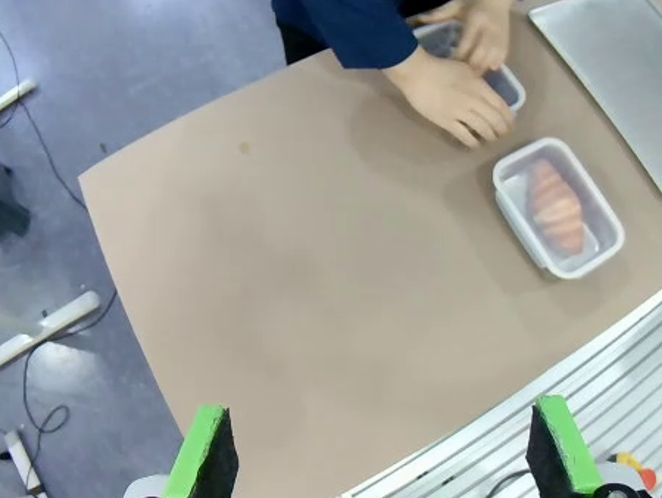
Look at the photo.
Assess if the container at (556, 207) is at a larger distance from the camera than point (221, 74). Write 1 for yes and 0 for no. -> 0
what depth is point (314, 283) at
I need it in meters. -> 0.720 m
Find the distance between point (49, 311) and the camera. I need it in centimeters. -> 166.6 cm
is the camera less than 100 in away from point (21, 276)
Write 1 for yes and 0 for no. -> 1
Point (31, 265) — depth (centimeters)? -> 171.6 cm
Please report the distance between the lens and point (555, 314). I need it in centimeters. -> 69.4 cm
